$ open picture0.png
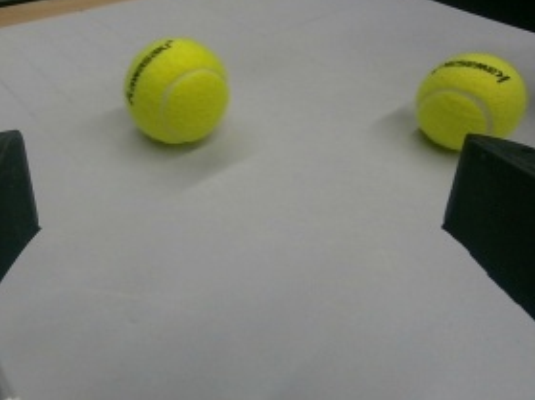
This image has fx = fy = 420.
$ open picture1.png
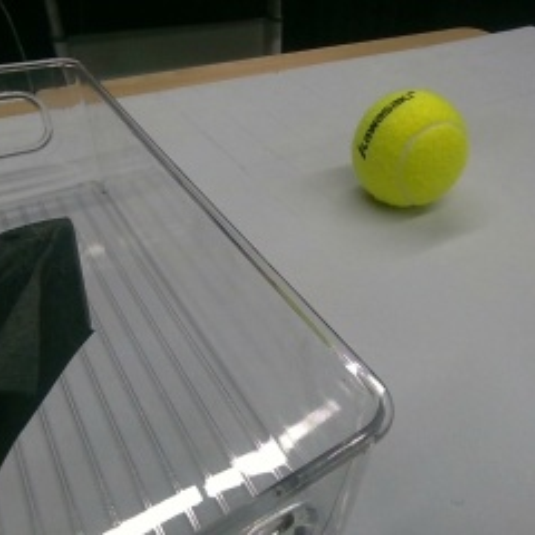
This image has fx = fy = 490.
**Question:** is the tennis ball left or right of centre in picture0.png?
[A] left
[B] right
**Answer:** A

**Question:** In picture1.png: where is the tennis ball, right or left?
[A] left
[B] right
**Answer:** B

